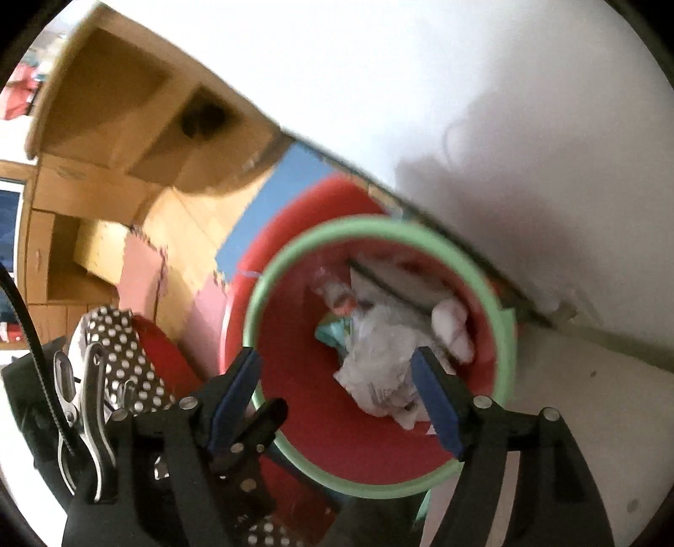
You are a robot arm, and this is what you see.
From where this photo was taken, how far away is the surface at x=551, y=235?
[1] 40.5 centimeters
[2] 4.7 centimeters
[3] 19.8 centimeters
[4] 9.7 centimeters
3
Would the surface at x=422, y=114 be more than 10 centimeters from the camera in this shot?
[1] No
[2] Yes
2
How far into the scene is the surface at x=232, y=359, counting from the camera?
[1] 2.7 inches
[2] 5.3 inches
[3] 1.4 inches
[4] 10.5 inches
4
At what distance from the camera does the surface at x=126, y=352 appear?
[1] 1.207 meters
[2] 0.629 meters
2
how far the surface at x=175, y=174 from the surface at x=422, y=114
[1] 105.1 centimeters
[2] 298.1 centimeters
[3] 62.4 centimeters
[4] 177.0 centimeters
1
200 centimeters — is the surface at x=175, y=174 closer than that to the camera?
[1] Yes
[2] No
1
